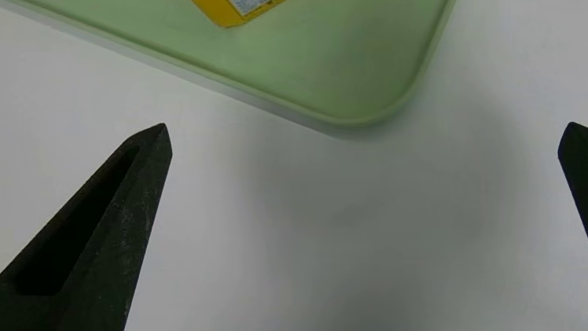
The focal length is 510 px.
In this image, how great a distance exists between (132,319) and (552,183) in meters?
0.201

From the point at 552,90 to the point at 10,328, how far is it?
0.211 meters

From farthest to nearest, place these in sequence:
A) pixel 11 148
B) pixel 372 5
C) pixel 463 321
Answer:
pixel 11 148, pixel 372 5, pixel 463 321

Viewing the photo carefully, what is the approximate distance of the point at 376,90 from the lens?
0.755ft

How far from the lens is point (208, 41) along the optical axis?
0.257 meters

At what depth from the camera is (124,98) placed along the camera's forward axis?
26.9 centimetres

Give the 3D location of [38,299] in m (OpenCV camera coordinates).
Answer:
(-0.036, 0.019, 0.075)

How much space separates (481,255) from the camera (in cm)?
20.9

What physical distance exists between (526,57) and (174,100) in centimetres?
16.7

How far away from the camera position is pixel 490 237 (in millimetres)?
208

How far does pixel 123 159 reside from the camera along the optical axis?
0.106m

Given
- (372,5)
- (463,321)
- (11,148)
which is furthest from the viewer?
(11,148)

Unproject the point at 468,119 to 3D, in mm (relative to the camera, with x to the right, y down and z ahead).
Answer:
(76, -20, 219)

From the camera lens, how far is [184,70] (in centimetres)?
26.2

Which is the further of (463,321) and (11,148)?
(11,148)

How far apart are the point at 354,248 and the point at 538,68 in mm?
111

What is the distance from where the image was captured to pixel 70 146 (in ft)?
0.899

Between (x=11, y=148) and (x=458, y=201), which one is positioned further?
(x=11, y=148)

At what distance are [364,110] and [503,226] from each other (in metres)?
0.078

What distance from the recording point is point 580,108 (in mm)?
207

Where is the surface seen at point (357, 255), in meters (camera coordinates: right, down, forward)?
(0.028, 0.040, 0.223)

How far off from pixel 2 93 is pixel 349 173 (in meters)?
0.203
